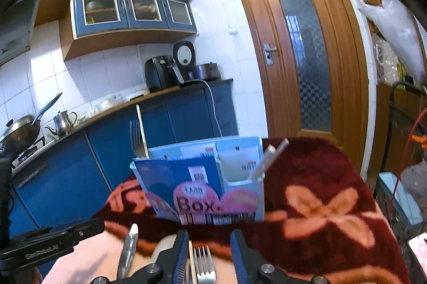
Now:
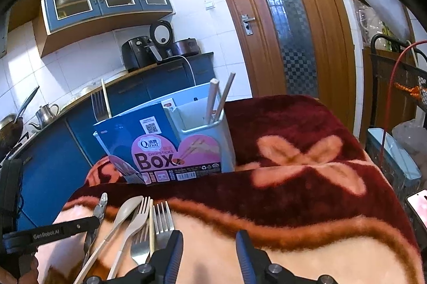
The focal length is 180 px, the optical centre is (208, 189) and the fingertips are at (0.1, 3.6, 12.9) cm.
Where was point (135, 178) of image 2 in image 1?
[170, 216]
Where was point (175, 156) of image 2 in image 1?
[217, 204]
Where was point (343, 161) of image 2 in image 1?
[358, 214]
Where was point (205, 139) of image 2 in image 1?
[247, 193]
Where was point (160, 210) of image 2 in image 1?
[201, 253]
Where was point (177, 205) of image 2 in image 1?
[216, 250]
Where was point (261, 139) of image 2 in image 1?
[288, 189]
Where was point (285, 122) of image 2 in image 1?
[309, 171]
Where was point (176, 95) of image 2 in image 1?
[219, 142]
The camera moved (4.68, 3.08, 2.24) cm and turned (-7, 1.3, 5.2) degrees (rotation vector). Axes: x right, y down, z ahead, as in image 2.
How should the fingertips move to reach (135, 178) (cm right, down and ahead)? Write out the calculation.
Match in image 1: (170, 216)
Lens distortion: too large to triangulate
Depth by eye ≈ 26.0 cm
Right of the camera ≈ -11.2 cm
Down from the camera ≈ -1.8 cm
From the fingertips = (right, down, depth) - fingertips = (-11.2, -1.8, 26.0) - (0.1, 3.6, 12.9) = (-11.3, -5.4, 13.1) cm
Between the fingers? no
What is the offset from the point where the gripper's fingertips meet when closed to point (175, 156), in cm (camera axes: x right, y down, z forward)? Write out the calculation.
Match in image 1: (217, 204)
Lens distortion: small
With the camera's turn undone = (217, 204) rotated by (7, -1.3, -5.2) degrees = (213, 181)
Parallax in x = 213 - 175 = 38 px
Pixels from centre = 213 - 208 = 5 px
Depth = (focal length · move right - pixels from centre · move ahead) / parallax = (180 · 4.68 - 5 · 2.24) / 38 = (842.4 - 11.2) / 38 = 831.2 / 38 = 21.9 cm
Right of the camera ≈ -4.1 cm
Down from the camera ≈ -4.2 cm
From the fingertips = (right, down, depth) - fingertips = (-4.1, -4.2, 21.9) - (0.1, 3.6, 12.9) = (-4.2, -7.8, 9.0) cm
Between the fingers? no
